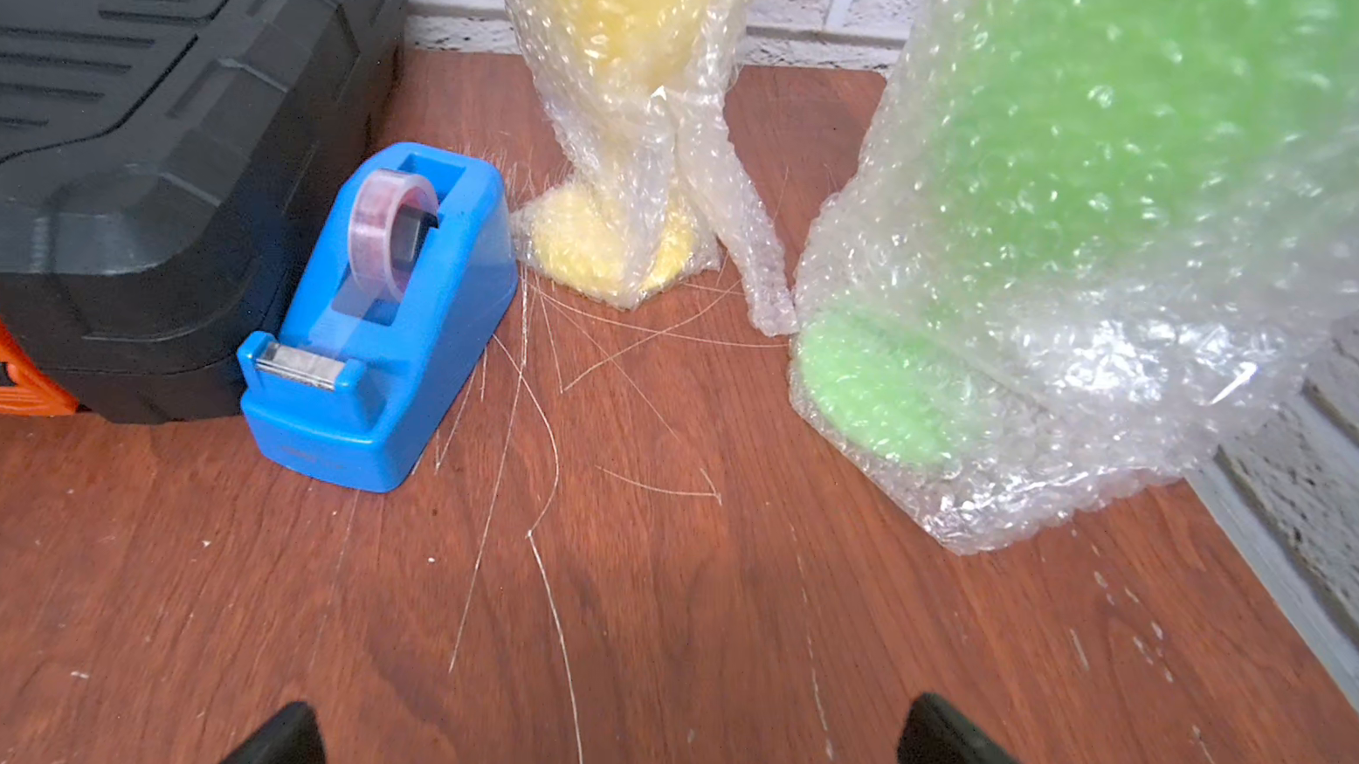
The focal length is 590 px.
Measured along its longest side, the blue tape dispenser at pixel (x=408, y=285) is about 12 centimetres.
